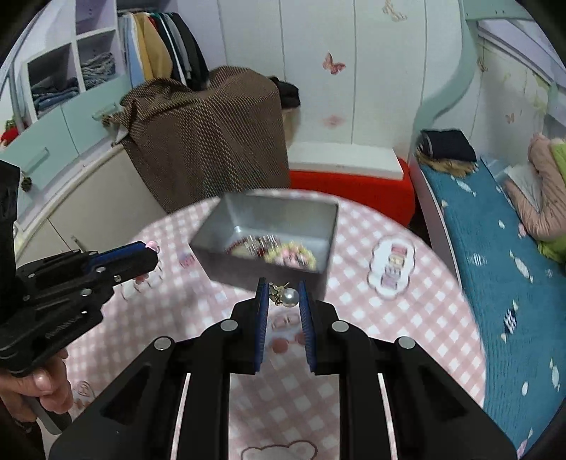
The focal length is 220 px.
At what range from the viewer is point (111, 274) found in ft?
0.35

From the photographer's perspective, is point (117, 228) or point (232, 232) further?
point (117, 228)

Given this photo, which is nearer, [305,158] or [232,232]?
[232,232]

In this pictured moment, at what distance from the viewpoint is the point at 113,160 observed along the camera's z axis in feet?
2.05

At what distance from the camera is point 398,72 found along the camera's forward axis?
2.690ft

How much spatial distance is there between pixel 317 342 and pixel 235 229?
0.827ft

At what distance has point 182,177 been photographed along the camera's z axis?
0.73 meters

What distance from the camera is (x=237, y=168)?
65.4 centimetres

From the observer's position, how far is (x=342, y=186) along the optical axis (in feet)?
3.48

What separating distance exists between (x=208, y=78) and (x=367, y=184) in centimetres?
107.4

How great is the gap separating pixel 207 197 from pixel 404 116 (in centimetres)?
113.3

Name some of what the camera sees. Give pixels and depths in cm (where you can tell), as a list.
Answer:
- blue cover (495,269)
- pearl earring (291,297): 12.3 cm

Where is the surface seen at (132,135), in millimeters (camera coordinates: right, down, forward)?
(-588, -371, 648)

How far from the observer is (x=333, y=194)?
110.7 centimetres

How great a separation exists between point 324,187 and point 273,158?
326mm

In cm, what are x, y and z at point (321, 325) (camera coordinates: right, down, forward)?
(1.5, 3.6, 7.7)

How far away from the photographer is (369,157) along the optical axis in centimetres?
106.6
